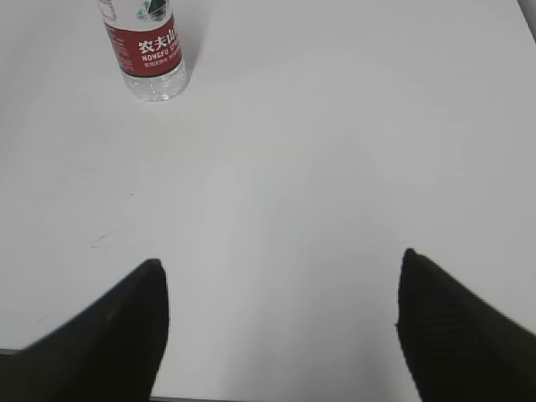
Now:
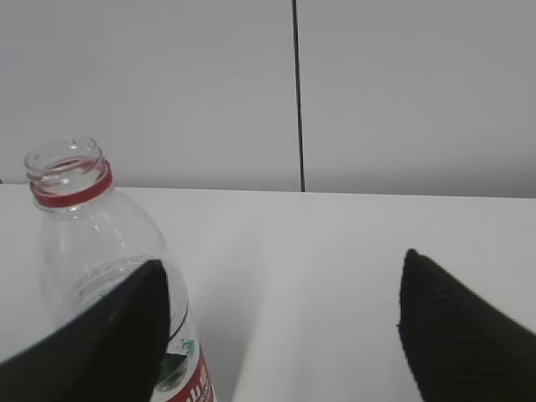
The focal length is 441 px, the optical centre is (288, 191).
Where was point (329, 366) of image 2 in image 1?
[256, 53]
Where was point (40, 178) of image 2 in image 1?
out of view
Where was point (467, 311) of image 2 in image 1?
on the gripper
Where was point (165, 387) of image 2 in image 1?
[154, 17]
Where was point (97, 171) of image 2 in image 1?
out of view
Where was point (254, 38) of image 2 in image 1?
out of view
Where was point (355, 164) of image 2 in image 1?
out of view
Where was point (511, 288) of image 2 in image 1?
[383, 14]
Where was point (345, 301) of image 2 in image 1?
[269, 20]
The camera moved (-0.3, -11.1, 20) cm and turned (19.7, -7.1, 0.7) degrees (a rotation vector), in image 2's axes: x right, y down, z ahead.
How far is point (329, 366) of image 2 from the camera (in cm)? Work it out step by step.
Same point in image 1: (256, 53)
Lens distortion: small
Without the rotation = (256, 53) rotated by (-19.7, 7.1, -0.7) degrees = (311, 209)
Shift in y = 209 - 366 = -157 px
Pixels from centre = 209 - 191 = 18 px
Depth = (focal length * move down - pixels from centre * move ahead) / shift = (441 * (-11.1) - 18 * 20) / (-157) = (-4895.1 - 360) / (-157) = -5255.1 / (-157) = 33.5 cm
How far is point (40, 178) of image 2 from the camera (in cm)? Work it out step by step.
Same point in image 1: out of view, so can't triangulate
Depth ~ 17.1 cm
